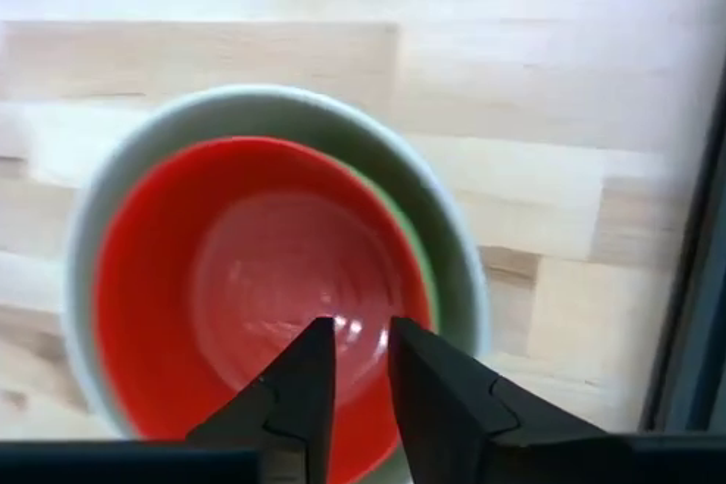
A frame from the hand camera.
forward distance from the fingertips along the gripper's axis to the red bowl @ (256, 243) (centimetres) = 7.7
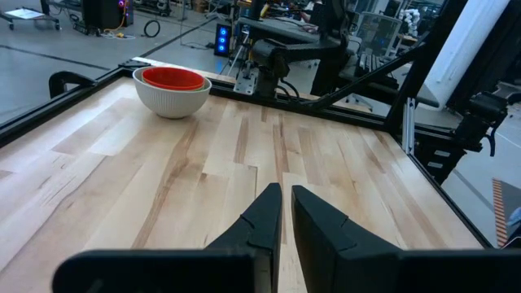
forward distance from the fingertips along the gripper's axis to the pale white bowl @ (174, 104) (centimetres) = 38.7
